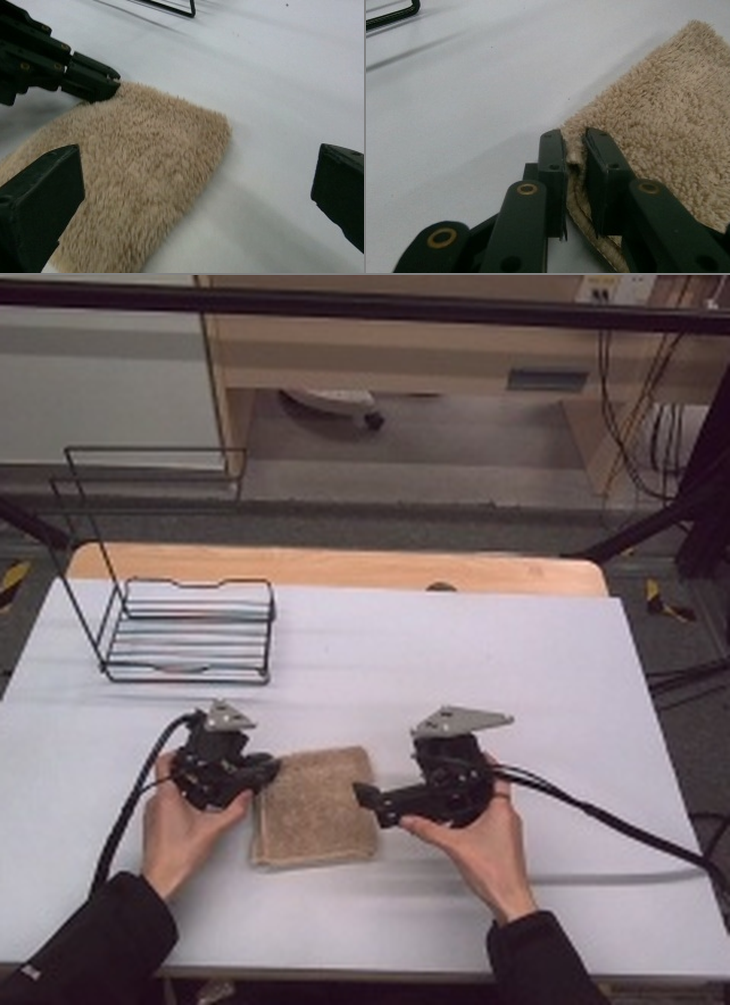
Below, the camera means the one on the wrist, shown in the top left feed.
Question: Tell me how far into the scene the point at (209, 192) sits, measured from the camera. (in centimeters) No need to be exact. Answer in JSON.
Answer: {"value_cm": 15}

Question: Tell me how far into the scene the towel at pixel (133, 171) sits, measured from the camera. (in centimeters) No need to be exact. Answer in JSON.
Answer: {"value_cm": 15}

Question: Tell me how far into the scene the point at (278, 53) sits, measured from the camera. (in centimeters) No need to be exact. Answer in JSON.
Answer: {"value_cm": 21}

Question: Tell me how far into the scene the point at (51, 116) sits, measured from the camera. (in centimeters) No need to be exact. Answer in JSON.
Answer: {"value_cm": 22}

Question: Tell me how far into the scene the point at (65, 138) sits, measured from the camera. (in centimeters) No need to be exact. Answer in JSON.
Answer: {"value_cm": 17}

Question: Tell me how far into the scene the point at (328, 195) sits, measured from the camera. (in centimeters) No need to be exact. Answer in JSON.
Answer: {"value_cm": 9}

